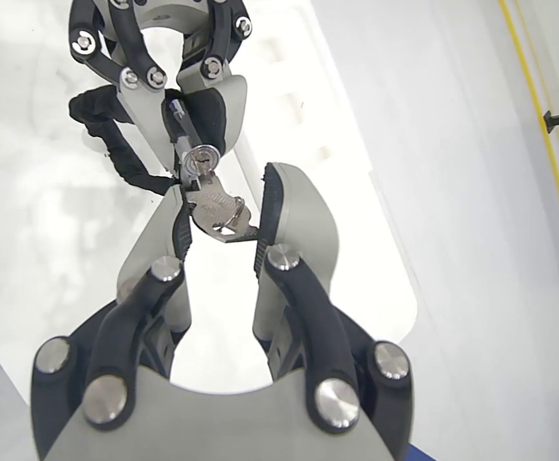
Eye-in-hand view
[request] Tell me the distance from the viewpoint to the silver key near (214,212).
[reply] About 13.8 cm
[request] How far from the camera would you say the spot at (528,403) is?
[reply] About 232.4 cm
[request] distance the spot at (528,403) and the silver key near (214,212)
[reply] About 301.5 cm
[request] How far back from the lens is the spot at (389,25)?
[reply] About 148.4 cm
